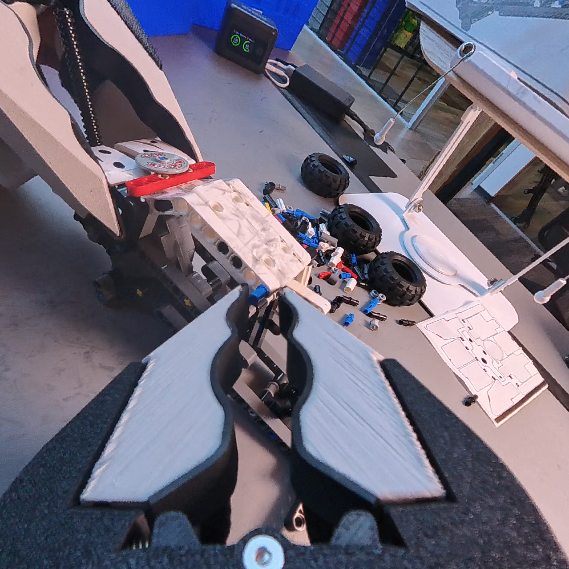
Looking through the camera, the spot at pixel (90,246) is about 220 mm away.
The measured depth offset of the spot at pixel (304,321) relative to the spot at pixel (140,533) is 58 mm.
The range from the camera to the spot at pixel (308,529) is 165 mm.
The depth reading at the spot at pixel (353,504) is 62 mm.
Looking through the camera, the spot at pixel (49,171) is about 141 mm away.
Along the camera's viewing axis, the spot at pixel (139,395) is 80 mm out.
